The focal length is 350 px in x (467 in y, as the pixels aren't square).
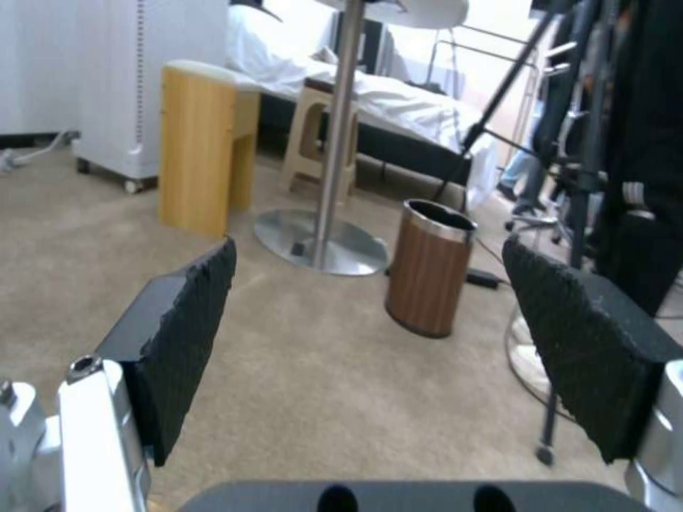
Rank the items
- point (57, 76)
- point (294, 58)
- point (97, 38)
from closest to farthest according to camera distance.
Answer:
point (97, 38) → point (57, 76) → point (294, 58)

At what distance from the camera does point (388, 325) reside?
1033 mm

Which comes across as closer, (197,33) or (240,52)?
(197,33)

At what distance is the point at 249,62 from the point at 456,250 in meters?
2.042

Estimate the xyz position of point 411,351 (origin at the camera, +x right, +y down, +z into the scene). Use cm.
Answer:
(19.1, 19.5, 94.3)

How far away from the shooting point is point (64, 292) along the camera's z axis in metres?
0.802

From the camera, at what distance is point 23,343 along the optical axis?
0.655 meters

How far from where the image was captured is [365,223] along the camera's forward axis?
1823mm

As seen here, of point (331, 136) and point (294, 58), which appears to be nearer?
point (331, 136)

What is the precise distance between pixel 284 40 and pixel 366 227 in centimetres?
129.3

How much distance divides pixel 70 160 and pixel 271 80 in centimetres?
130.2

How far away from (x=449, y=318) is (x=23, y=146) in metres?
1.872

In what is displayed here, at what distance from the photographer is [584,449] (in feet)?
2.551

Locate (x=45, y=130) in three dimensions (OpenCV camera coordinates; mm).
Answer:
(-1379, -441, 1599)

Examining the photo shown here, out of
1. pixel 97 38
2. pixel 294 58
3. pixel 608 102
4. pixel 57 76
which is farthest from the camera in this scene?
pixel 294 58

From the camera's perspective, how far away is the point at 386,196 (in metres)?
2.485

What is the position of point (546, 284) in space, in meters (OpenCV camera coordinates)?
(0.061, 0.006, 0.102)

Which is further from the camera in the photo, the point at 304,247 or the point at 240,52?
the point at 240,52

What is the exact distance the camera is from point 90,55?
129.5cm

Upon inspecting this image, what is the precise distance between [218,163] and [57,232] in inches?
19.19

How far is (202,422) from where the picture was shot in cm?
61.0

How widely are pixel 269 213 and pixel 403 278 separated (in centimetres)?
72.5

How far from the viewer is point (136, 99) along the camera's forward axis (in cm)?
129.2
